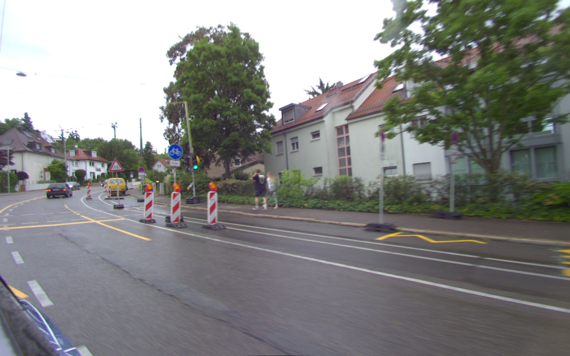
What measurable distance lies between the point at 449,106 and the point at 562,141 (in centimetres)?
595

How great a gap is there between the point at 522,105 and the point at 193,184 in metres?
15.9

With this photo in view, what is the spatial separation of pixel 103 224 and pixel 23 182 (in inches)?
2142

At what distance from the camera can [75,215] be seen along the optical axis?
14.8 meters

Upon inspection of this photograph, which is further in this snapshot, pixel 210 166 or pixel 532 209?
pixel 210 166

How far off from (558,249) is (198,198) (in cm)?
1574

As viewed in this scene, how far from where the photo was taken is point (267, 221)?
1123 centimetres

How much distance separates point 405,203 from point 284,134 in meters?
15.7

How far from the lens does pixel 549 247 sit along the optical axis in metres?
6.05

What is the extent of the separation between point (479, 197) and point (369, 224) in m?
3.93

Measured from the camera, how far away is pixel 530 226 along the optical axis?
24.4 feet

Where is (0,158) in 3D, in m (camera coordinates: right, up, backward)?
(-44.62, 2.87, -47.21)

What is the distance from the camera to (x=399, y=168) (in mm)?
18203

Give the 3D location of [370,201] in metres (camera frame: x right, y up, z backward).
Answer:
(3.57, -0.94, -11.75)

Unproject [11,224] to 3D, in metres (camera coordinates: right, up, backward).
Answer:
(-10.63, -1.81, -11.69)

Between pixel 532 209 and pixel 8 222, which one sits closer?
pixel 532 209

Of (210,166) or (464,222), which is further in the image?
(210,166)

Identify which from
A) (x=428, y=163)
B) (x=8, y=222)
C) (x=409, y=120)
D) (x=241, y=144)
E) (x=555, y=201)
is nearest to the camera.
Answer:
(x=555, y=201)

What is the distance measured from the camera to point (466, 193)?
31.3 feet

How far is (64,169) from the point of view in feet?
196

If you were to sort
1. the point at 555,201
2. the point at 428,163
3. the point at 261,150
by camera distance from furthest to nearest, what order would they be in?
the point at 261,150
the point at 428,163
the point at 555,201

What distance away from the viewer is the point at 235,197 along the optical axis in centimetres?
1778

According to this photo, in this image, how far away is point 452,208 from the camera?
980cm
